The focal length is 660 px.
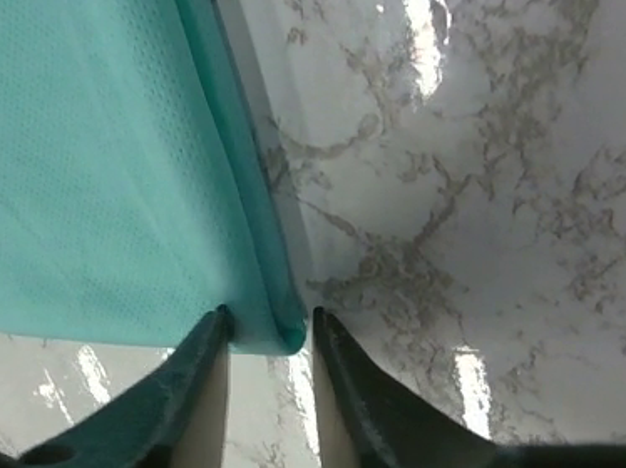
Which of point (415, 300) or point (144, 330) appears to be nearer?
point (415, 300)

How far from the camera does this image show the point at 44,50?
144mm

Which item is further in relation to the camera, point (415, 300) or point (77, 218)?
point (77, 218)

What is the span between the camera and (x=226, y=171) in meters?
0.137

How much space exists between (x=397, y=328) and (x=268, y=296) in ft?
0.098

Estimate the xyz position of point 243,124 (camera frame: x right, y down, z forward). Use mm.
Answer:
(-14, -23, 135)

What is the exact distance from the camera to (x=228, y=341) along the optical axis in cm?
13.9

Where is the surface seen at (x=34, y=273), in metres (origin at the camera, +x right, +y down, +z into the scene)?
(-0.082, 0.012, 0.187)

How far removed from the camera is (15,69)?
0.495 feet

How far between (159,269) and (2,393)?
149 mm

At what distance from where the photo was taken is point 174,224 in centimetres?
14.8

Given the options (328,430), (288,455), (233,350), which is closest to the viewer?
(328,430)

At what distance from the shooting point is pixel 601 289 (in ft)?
0.379

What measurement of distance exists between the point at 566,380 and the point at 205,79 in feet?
0.301

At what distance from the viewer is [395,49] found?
0.368 ft

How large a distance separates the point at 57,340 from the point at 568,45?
169 mm

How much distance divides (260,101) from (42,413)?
184 mm

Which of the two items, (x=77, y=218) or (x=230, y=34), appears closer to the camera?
(x=230, y=34)

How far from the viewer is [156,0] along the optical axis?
123 millimetres

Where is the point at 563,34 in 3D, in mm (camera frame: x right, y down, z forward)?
(37, -30, 99)

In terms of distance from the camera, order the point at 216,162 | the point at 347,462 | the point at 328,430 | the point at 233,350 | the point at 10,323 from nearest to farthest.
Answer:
the point at 347,462 < the point at 328,430 < the point at 216,162 < the point at 233,350 < the point at 10,323

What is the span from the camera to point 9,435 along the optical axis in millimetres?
281

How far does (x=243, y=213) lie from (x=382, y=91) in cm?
4.2
